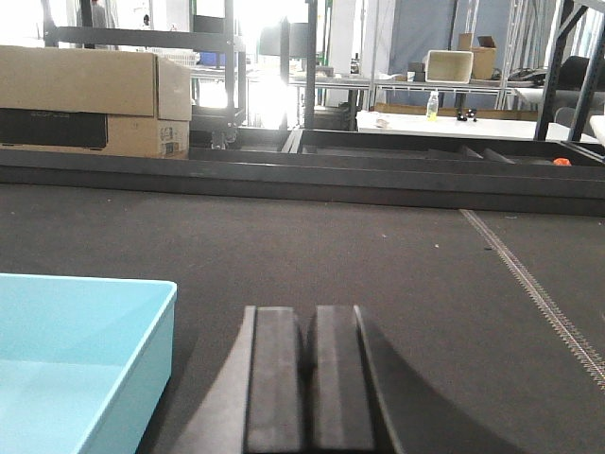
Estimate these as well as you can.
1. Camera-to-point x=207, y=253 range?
76 centimetres
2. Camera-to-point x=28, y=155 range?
99 centimetres
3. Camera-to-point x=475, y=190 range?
104 centimetres
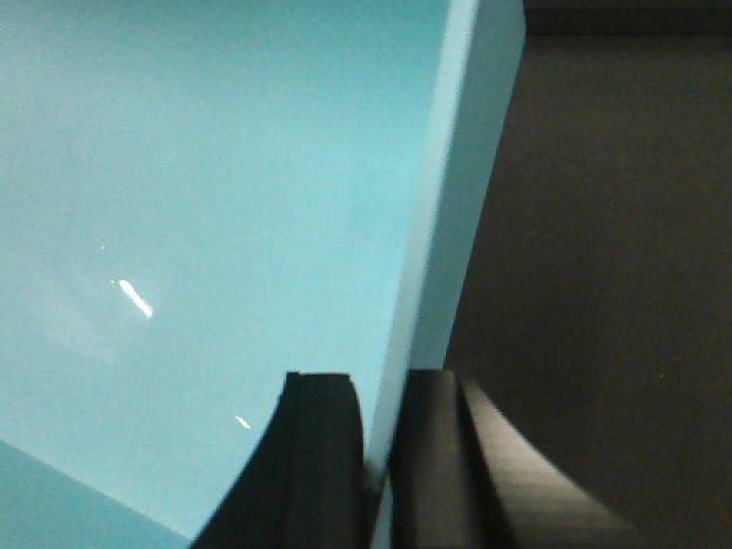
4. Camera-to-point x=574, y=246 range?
62 centimetres
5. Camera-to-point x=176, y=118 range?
22 centimetres
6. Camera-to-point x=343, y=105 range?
20 centimetres
